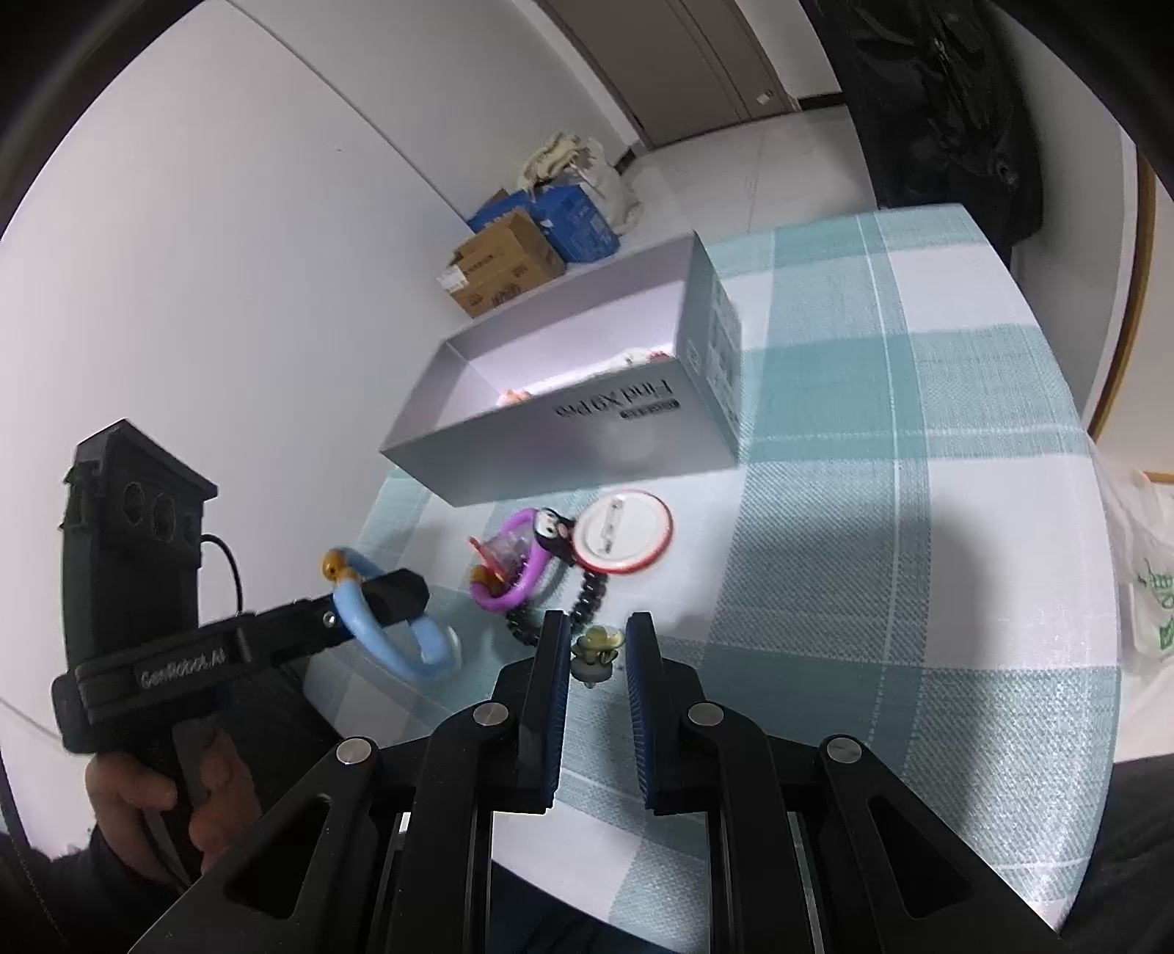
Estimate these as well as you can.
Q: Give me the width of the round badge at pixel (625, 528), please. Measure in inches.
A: 1.6 in.
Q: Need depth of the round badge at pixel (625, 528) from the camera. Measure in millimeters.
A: 191 mm.
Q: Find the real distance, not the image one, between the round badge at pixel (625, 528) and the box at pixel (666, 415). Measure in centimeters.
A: 5.3 cm.
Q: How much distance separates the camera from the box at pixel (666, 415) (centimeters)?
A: 16.2 cm.
